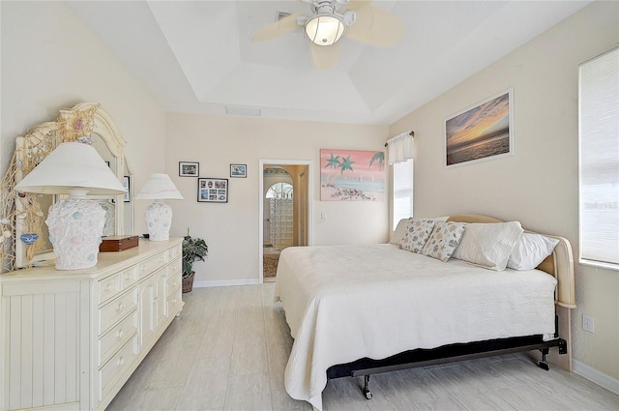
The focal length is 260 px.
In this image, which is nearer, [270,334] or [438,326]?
[438,326]

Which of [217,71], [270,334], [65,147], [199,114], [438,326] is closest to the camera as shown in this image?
[65,147]

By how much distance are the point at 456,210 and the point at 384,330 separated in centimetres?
211

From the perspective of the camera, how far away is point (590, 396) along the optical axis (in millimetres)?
1655

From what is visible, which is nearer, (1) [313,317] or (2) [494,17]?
(1) [313,317]

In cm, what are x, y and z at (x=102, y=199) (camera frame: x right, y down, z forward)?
(-181, -5, 226)

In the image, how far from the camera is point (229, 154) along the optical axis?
4043 millimetres

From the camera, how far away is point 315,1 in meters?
1.73

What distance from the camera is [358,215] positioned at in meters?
4.48

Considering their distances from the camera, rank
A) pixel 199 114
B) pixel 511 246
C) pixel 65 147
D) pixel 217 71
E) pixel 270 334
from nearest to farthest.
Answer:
1. pixel 65 147
2. pixel 511 246
3. pixel 270 334
4. pixel 217 71
5. pixel 199 114

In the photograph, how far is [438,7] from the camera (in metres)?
2.19

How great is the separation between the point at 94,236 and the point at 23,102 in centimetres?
90

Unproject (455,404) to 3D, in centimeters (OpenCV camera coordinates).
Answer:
(90, 123, 160)

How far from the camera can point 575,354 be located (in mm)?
1916

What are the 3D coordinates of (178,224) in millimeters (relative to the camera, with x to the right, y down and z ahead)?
(-1978, 292, 3914)

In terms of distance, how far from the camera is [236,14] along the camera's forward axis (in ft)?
8.50

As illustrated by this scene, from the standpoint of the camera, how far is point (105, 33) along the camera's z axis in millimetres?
2107

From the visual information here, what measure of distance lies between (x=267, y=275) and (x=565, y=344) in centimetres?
384

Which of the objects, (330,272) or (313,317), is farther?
(330,272)

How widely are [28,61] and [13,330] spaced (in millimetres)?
1498

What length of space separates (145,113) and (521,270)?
13.5 feet

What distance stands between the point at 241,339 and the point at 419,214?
287 centimetres

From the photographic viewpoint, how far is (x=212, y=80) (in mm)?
3221
